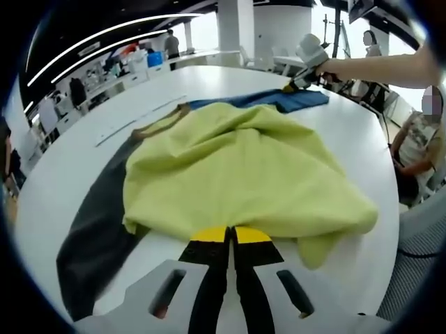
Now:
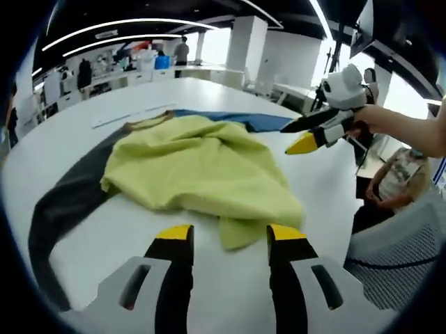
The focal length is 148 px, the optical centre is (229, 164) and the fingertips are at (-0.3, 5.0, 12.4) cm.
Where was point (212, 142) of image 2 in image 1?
[250, 135]
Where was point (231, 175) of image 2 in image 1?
[288, 175]
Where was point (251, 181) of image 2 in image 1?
[314, 179]
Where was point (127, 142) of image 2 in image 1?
[142, 157]
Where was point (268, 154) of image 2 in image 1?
[316, 138]
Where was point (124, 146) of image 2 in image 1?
[139, 162]
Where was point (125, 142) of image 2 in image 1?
[139, 157]
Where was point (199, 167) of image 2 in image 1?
[245, 171]
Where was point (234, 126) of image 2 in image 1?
[267, 110]
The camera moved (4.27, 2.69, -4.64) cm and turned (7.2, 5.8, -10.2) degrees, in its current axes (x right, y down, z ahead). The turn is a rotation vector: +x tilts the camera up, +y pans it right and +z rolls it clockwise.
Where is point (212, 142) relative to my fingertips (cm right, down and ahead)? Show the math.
Match in image 1: (250, 135)
Lens distortion: small
With the camera's turn undone = (250, 135) rotated by (-7.2, -5.8, 10.2) degrees = (238, 157)
Parallax in x = 238 - 212 = 26 px
Pixels from centre = 238 - 229 = 9 px
Depth = (focal length * move right - pixels from centre * move ahead) / parallax = (148 * 4.27 - 9 * (-4.64)) / 26 = (631.96 - (-41.76)) / 26 = 673.72 / 26 = 25.9 cm
Right of the camera = (x - centre x) * depth / focal length = (212 - 229) * 25.9 / 148 = -3.0 cm
Down from the camera = (y - centre y) * depth / focal length = (142 - 164) * 25.9 / 148 = -3.8 cm
From the fingertips = (right, down, depth) - fingertips = (-3.0, -3.8, 25.9) - (-0.3, 5.0, 12.4) = (-2.7, -8.8, 13.5) cm
Between the fingers? no
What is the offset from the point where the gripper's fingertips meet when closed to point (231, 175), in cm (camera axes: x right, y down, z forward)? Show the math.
Match in image 1: (288, 175)
Lens distortion: small
With the camera's turn undone = (288, 175) rotated by (-7.2, -5.8, 10.2) degrees = (268, 202)
Parallax in x = 268 - 231 = 37 px
Pixels from centre = 268 - 229 = 39 px
Depth = (focal length * move right - pixels from centre * move ahead) / parallax = (148 * 4.27 - 39 * (-4.64)) / 37 = (631.96 - (-180.96)) / 37 = 812.92 / 37 = 22.0 cm
Right of the camera = (x - centre x) * depth / focal length = (231 - 229) * 22.0 / 148 = 0.3 cm
Down from the camera = (y - centre y) * depth / focal length = (175 - 164) * 22.0 / 148 = 1.6 cm
From the fingertips = (right, down, depth) - fingertips = (0.3, 1.6, 22.0) - (-0.3, 5.0, 12.4) = (0.6, -3.4, 9.6) cm
Between the fingers? no
